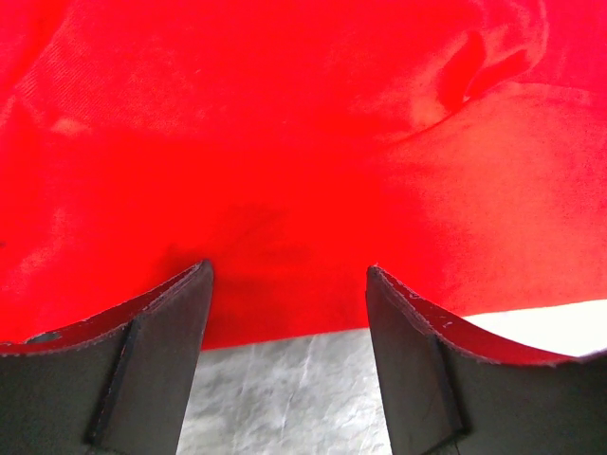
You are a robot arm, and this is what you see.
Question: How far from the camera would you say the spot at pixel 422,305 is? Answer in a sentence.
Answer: The camera is 10.0 centimetres from the spot at pixel 422,305.

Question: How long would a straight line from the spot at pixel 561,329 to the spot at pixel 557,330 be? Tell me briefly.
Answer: approx 0.5 centimetres

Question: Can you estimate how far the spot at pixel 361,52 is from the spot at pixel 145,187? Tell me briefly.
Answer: About 11.1 centimetres, straight-line.

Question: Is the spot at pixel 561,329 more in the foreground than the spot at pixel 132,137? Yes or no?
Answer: No

